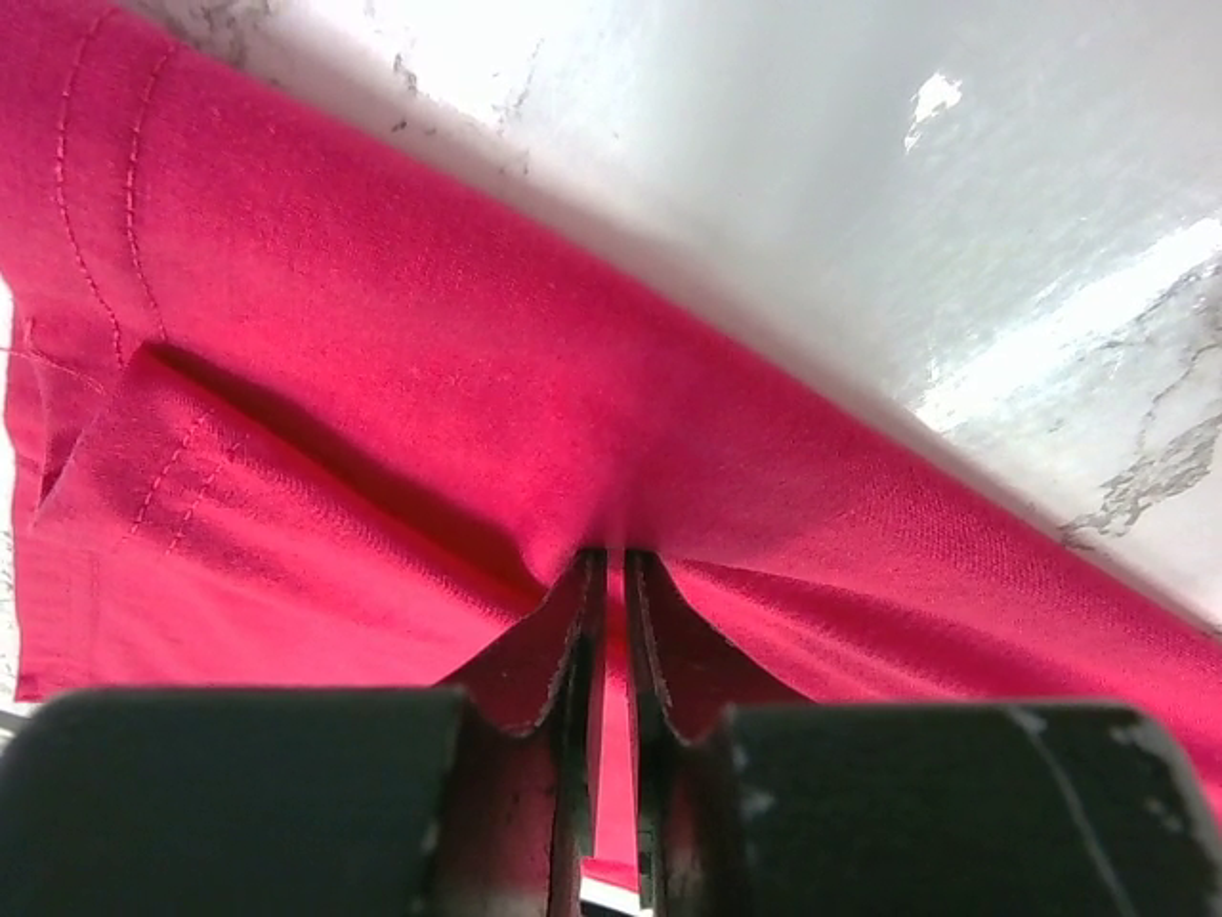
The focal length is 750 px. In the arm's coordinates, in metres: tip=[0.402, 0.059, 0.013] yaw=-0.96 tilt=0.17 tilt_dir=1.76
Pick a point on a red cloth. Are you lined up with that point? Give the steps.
Red cloth: at (329, 405)
Where the gripper would land: (613, 555)
Offset right in the picture ≈ -0.046 m
Offset up in the picture ≈ 0.039 m
Picture right, in the arm's axes = (cos(yaw), sin(yaw)) = (cos(-0.96), sin(-0.96)) = (0.574, -0.819)
Picture up, in the arm's axes = (-sin(yaw), cos(yaw)) = (0.819, 0.574)
Move = offset right * picture right + offset up * picture up = -0.046 * (0.574, -0.819) + 0.039 * (0.819, 0.574) = (0.006, 0.060) m
Goal = tip + move = (0.402, 0.059) + (0.006, 0.060) = (0.408, 0.119) m
Distance to move = sqrt(0.006^2 + 0.060^2) = 0.060 m
Lined up (within 0.02 m)? 0.060 >= 0.02, so no
